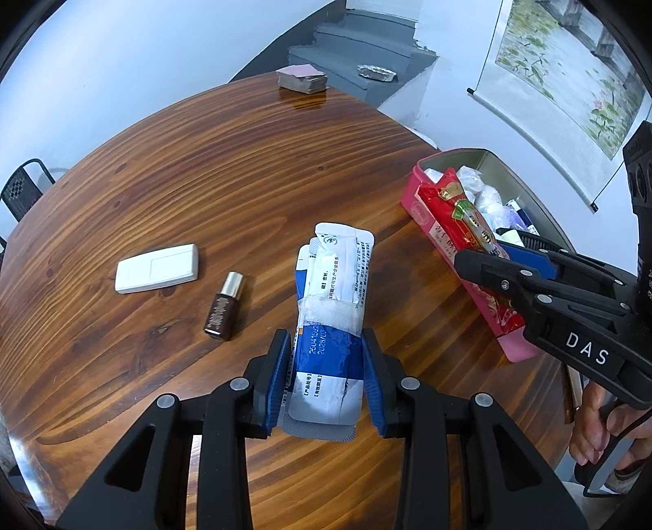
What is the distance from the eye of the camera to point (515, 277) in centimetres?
9.5

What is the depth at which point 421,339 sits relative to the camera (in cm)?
20.9

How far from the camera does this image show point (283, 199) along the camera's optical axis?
0.278 m

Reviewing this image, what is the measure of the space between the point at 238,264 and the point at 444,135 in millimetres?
1383

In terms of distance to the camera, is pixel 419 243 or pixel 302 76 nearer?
pixel 419 243

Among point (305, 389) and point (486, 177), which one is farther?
point (486, 177)

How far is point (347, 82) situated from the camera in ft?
3.327

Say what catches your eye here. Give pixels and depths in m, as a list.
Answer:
- small brown bottle (225, 308): 0.195 m
- pink tin (411, 196): 0.258 m
- wooden table (203, 171): 0.302 m
- white flat box (156, 268): 0.212 m

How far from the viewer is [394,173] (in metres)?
0.311

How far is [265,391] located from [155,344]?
0.612 ft

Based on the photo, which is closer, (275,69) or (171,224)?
(171,224)

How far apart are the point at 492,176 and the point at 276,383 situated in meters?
0.397

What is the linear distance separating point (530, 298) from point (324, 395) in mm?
97

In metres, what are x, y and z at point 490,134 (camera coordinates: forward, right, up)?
(0.849, 0.803, 0.653)

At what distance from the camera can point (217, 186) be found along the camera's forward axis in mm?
287

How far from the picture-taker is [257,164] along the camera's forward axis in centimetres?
30.9

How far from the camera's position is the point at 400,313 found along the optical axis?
22.0cm

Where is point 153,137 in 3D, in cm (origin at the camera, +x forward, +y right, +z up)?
(35.8, -33.3, 26.6)
